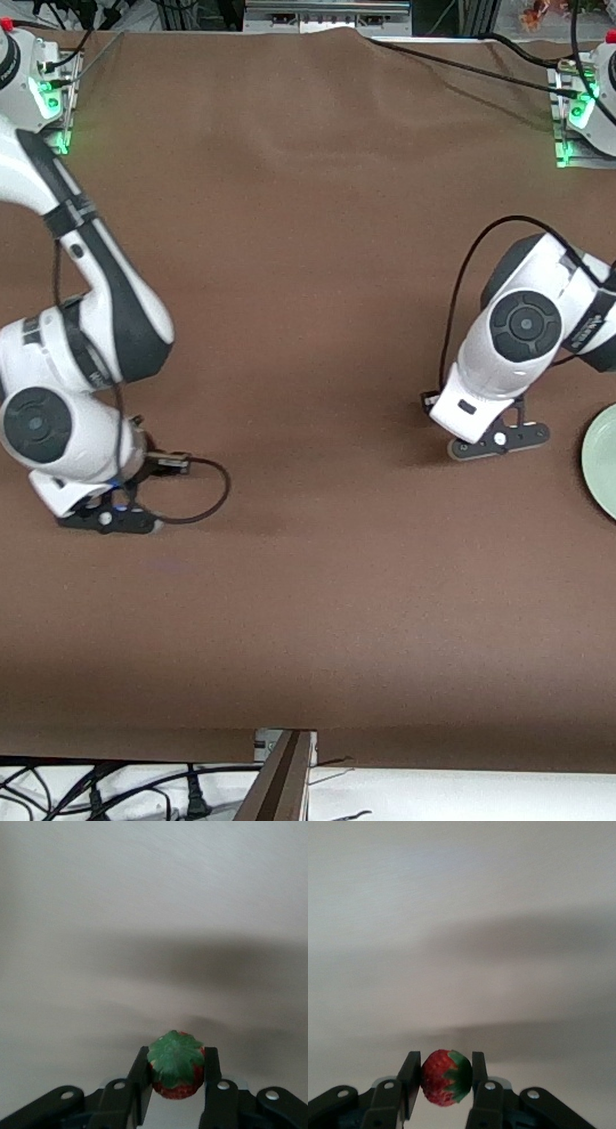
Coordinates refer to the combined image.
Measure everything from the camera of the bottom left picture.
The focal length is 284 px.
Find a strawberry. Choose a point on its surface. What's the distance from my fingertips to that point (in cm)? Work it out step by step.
Where the fingertips would meet: at (177, 1064), depth ≈ 16.4 cm
Strawberry: at (176, 1065), depth ≈ 13.3 cm
Forward = object depth − fingertip depth = 13.3 − 16.4 = -3.1 cm
Right of the fingertips ≈ 0.1 cm
Down from the fingertips ≈ -1.1 cm
Distance = √(forward² + right² + down²) = √((-3.1)² + 0.1² + (-1.1)²) = 3.3 cm
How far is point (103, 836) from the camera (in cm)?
17.2
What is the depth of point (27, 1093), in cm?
21.0
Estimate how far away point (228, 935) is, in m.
0.18
